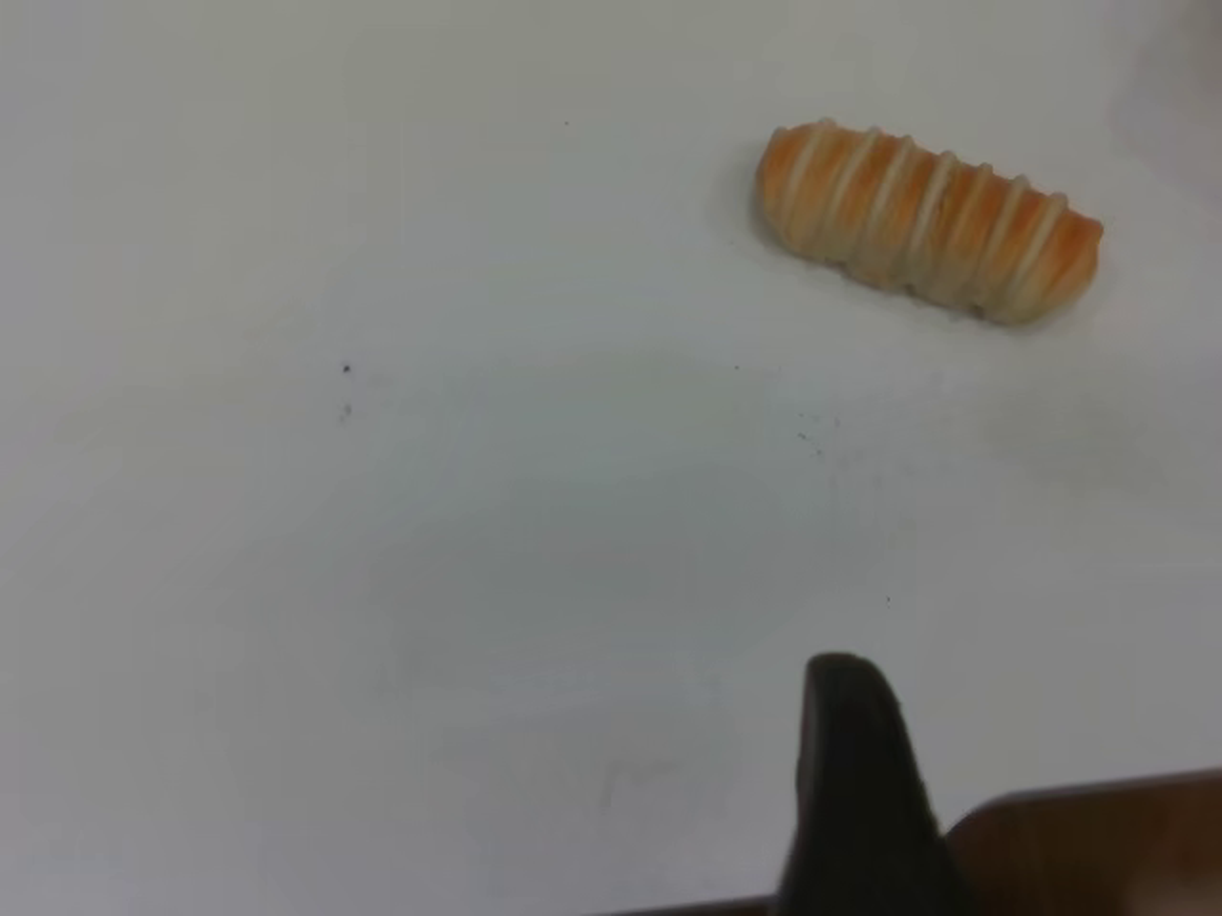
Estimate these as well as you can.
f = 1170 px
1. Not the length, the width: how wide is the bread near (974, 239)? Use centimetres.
I'd say 5.4 cm.
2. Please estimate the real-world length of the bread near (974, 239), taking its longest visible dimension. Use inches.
I'd say 5.3 in.
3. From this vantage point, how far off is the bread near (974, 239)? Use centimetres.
I'd say 44.5 cm.
